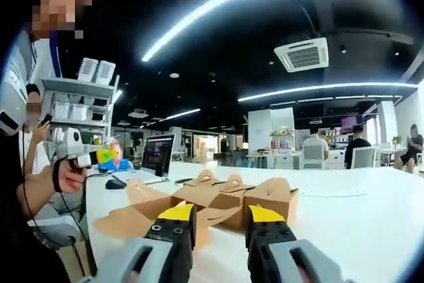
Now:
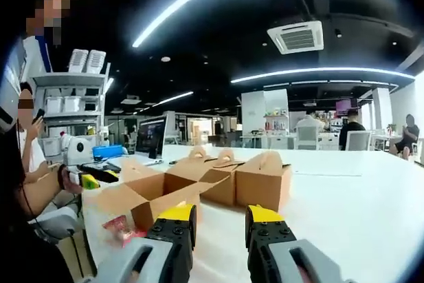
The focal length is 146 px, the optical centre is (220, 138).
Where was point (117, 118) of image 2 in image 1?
[123, 130]
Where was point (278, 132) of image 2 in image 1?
[284, 151]
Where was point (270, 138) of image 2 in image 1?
[276, 156]
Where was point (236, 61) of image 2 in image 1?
[243, 79]
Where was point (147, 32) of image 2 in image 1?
[156, 46]
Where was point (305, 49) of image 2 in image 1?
[311, 66]
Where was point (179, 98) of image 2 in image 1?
[186, 115]
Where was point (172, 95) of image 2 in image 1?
[179, 111]
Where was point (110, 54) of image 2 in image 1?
[120, 67]
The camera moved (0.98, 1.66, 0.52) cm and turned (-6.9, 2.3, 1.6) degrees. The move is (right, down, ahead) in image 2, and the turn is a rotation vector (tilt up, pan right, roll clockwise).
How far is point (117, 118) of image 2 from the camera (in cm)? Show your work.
Match in image 1: (123, 130)
Lens distortion: too large to triangulate
Depth by eye: about 466.6 cm
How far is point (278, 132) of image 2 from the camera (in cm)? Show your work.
Match in image 1: (284, 151)
Lens distortion: too large to triangulate
Depth by eye: about 355.6 cm
